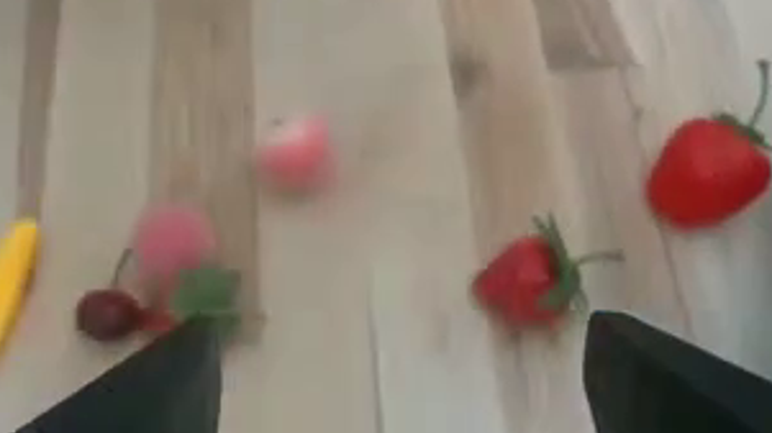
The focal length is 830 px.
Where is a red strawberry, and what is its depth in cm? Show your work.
Location: (714, 170)
Opposite edges: (697, 119), (759, 194)
Span in pixels = sqrt((759 - 697)^2 + (194 - 119)^2) = 97 px
Real span: about 3.7 cm
Depth = focal length * real span / span in pixels = 830 * 3.7 / 97 = 31.7 cm
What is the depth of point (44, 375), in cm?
31.6
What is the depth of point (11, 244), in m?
0.33
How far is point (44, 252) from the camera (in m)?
0.34
